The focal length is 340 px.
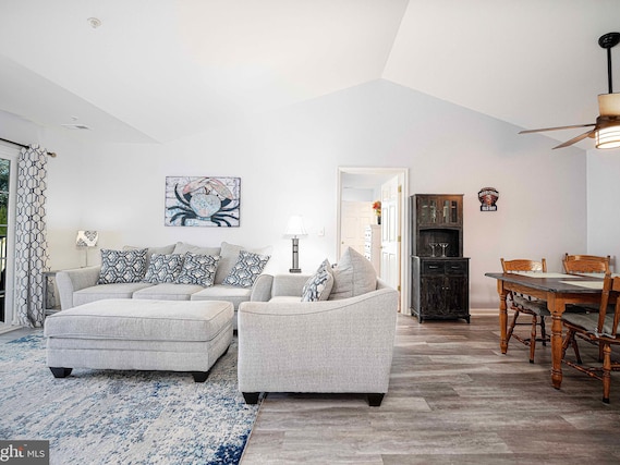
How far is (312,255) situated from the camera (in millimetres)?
4838

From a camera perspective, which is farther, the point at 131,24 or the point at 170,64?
the point at 170,64

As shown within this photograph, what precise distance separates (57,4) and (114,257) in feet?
8.90

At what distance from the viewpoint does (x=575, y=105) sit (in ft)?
12.7

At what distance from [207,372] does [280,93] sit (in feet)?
11.4

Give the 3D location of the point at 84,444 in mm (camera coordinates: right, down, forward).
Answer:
(-1140, 1077, 1753)

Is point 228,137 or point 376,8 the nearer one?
point 376,8

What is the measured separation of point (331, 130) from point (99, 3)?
9.97ft

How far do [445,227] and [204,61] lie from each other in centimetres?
347

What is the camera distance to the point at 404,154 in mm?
4806

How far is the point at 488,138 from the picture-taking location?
4.75 metres

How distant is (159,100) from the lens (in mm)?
3802

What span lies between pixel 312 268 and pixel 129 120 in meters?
2.94

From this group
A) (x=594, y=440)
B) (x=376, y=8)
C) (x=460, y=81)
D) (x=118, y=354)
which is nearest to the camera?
(x=594, y=440)

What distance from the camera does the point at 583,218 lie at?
468 cm

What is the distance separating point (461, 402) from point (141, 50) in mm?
3650

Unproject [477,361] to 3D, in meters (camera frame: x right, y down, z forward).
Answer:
(1.47, 1.13, 2.89)

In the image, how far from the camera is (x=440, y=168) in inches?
188

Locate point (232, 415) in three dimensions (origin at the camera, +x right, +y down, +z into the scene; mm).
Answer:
(-460, 1097, 2037)

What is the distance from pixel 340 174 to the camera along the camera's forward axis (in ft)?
15.8

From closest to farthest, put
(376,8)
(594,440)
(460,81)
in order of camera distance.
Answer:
(594,440) < (376,8) < (460,81)

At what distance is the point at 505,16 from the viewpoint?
9.90ft
